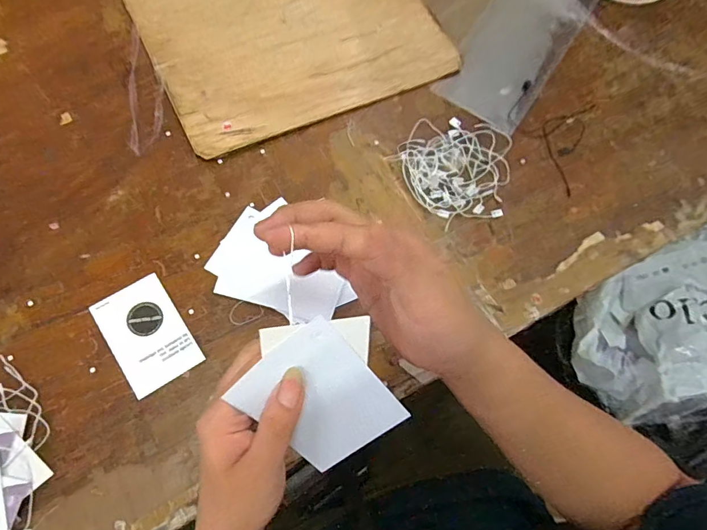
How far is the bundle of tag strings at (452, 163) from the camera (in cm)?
42.9
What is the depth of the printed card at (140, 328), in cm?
37.7
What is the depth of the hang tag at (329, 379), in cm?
27.0
